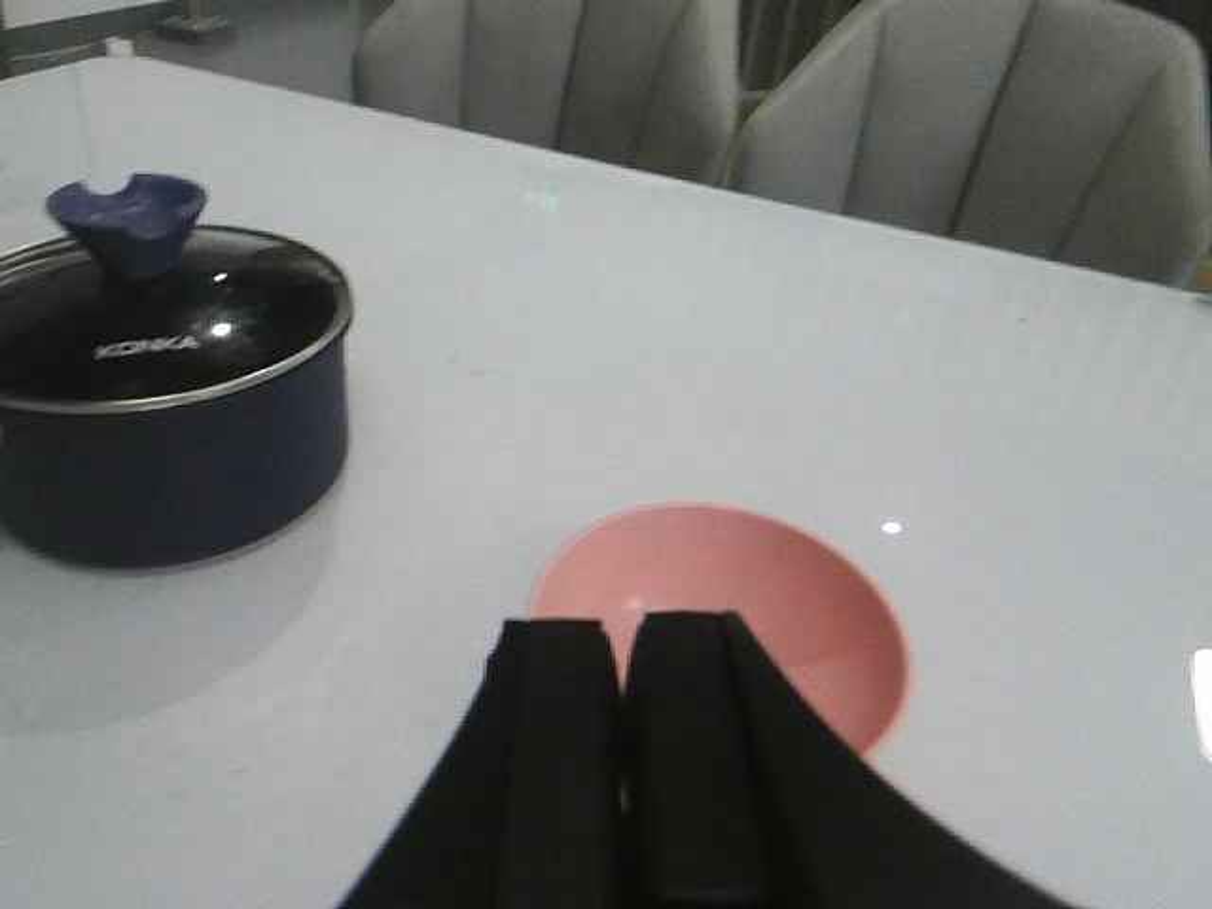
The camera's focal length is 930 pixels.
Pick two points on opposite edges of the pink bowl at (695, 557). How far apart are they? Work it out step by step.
True size ≈ 13.1 cm
Opposite edges: (558, 554), (905, 662)
Size in the image = √((905 - 558)² + (662 - 554)²) = 363 px
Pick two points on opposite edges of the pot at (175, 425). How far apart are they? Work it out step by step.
True size ≈ 16.7 cm
Opposite edges: (176, 178), (176, 563)
Size in the image = 563 - 178 = 385 px
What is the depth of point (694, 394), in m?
0.567
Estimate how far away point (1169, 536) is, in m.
0.495
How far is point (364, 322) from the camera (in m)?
0.605
